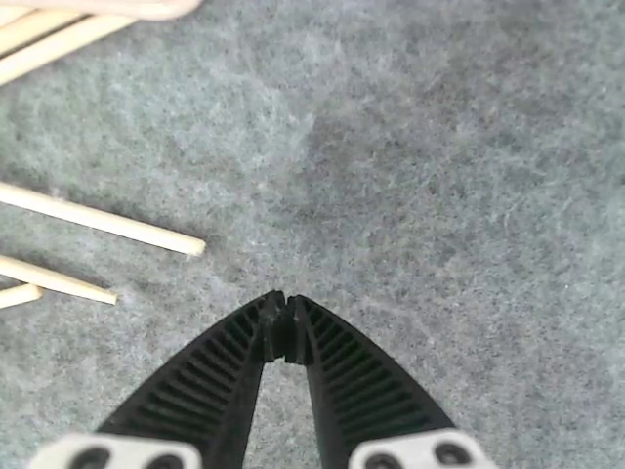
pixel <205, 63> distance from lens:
5.1 inches
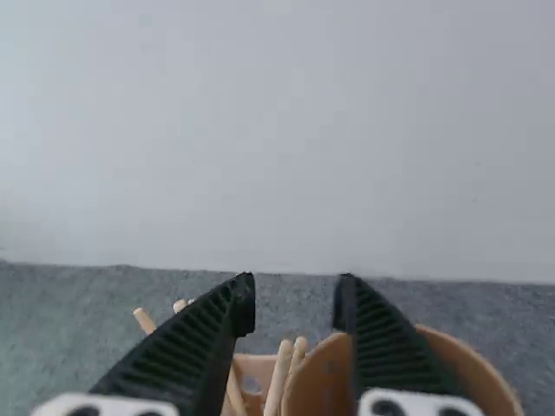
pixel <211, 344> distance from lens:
3.6 inches
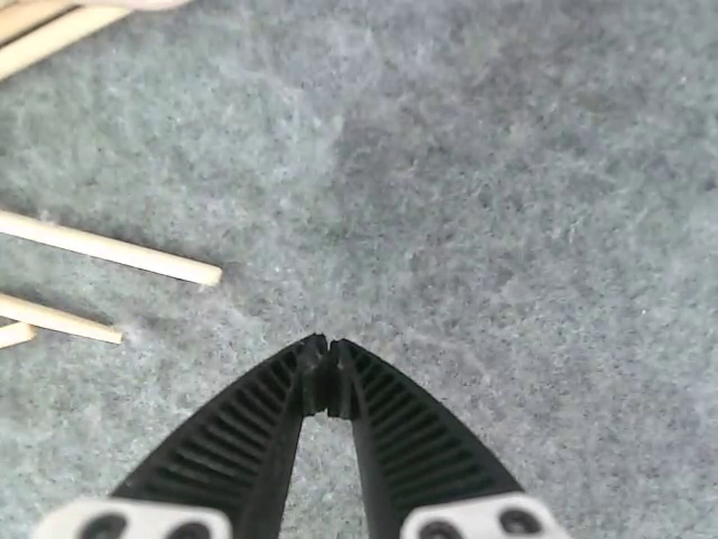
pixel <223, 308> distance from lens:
5.7 inches
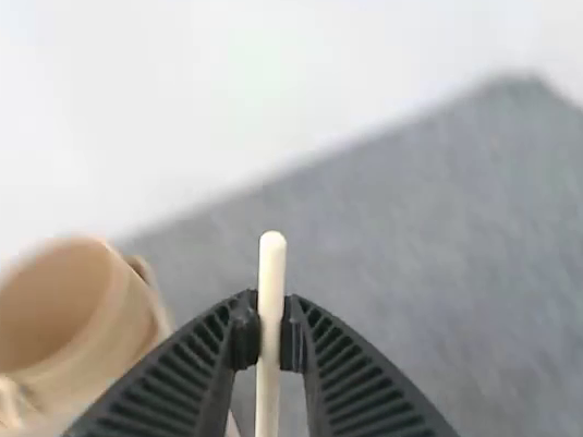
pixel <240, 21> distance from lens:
17.6 inches
